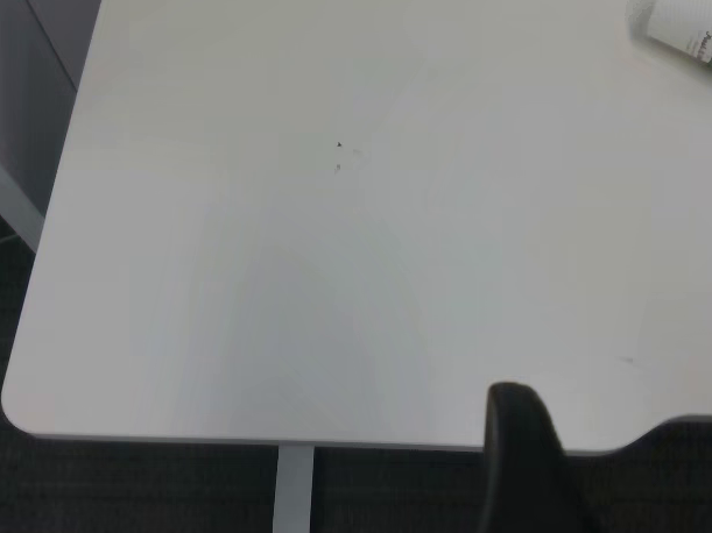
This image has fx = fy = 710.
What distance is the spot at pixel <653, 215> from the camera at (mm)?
546 millimetres.
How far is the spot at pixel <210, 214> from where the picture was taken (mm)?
558 millimetres.
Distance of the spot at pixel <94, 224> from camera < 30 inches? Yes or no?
Yes.
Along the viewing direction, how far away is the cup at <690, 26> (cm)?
56 centimetres.
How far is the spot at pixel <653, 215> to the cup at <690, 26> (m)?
0.16 metres.
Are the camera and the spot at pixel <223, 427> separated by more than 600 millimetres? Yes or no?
No.
